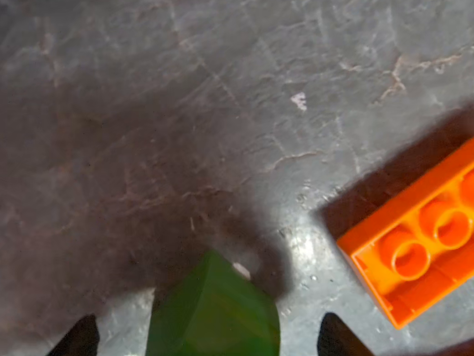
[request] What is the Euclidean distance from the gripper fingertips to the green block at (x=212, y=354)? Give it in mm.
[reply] 12 mm
